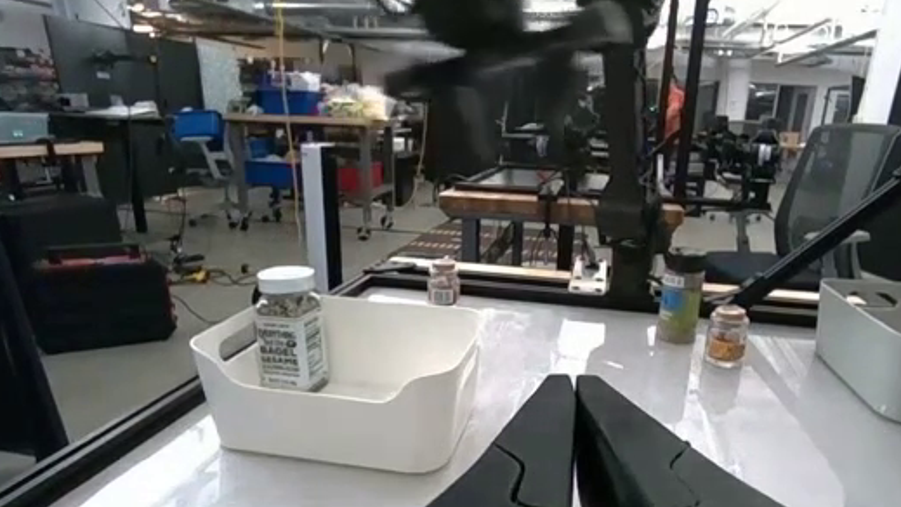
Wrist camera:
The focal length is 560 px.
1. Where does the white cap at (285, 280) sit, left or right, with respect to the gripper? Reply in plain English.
Aligning the TCP with the white cap at (285, 280) requires a shift to the left.
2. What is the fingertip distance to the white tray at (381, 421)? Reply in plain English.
Straight-line range from the fingertips to the white tray at (381, 421): 11.2 inches.
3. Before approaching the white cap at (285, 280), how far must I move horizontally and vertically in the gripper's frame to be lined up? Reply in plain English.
The alignment correction needed for the white cap at (285, 280) in the gripper's own frame is 7.2 inches left and 2.5 inches down.
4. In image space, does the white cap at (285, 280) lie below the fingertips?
No.
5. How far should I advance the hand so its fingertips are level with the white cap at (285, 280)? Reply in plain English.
The forward offset of the white cap at (285, 280) from the gripper's fingertips along the gripper's pointing direction is 11.2 inches.
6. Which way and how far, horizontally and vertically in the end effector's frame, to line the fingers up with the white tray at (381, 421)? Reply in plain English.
The sideways and vertical offset from the gripper's axis to the white tray at (381, 421) is 4.2 inches left and 5.6 inches down.
